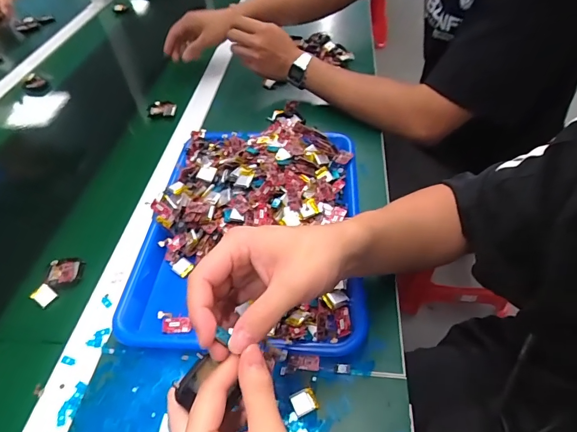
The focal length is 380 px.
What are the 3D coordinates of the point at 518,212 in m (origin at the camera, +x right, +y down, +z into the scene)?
(0.211, -0.003, 0.348)

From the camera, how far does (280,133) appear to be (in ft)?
1.757

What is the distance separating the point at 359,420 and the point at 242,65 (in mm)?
556

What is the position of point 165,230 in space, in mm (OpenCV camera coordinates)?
(-147, 18, 454)

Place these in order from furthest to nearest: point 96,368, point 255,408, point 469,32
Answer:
1. point 469,32
2. point 96,368
3. point 255,408

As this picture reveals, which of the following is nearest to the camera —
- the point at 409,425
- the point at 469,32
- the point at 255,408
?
the point at 255,408

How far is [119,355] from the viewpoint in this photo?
1.246 feet

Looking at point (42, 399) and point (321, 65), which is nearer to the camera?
point (42, 399)

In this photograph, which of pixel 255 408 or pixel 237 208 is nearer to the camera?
pixel 255 408

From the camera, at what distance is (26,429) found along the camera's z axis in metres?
0.337

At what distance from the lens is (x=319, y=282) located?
264 mm

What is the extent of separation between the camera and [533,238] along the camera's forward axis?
352 millimetres

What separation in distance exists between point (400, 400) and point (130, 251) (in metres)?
0.339

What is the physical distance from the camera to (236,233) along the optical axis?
271mm

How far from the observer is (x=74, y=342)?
39.0cm

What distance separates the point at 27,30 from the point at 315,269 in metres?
1.104

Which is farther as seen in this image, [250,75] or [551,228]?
[250,75]

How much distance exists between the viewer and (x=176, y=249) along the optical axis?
0.446 metres

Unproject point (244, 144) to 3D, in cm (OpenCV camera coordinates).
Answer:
(-6.1, -9.7, 51.7)

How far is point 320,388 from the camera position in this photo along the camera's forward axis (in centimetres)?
34.7

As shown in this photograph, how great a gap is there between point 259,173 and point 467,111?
316 millimetres

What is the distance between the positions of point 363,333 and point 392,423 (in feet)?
0.254

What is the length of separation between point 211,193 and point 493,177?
306 millimetres
